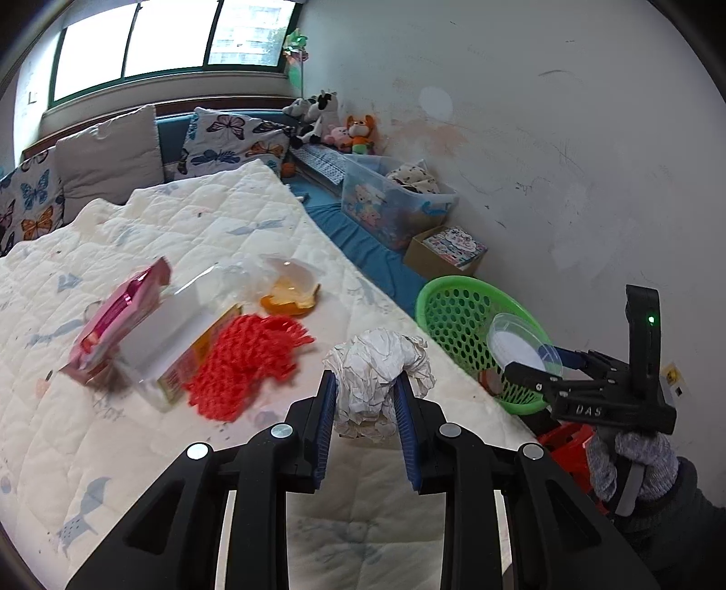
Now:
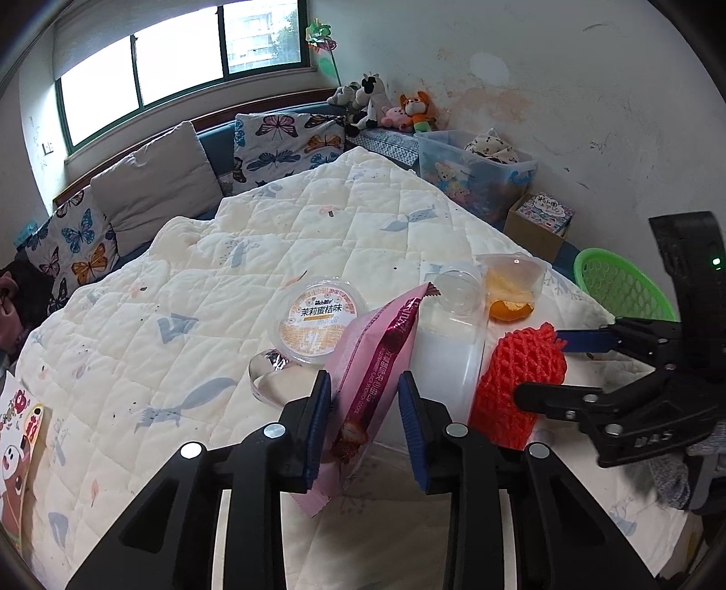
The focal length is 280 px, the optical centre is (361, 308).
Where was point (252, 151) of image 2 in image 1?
[199, 146]
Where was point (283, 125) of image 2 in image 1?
[233, 126]
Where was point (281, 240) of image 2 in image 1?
[155, 230]
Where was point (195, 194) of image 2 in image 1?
[139, 176]
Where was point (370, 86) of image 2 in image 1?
[324, 103]
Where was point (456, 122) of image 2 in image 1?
[392, 149]
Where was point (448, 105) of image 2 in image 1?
[389, 133]
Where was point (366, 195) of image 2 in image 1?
[235, 202]
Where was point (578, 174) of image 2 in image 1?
[497, 213]
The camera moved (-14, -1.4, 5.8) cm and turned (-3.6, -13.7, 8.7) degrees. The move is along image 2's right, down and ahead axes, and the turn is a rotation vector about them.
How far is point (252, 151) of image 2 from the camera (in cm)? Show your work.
Match in image 1: (199, 146)
Lens distortion: too large to triangulate
Depth by eye: about 112.7 cm
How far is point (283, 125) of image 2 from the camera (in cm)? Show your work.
Match in image 1: (233, 126)
Lens distortion: too large to triangulate
Depth by eye: about 113.8 cm
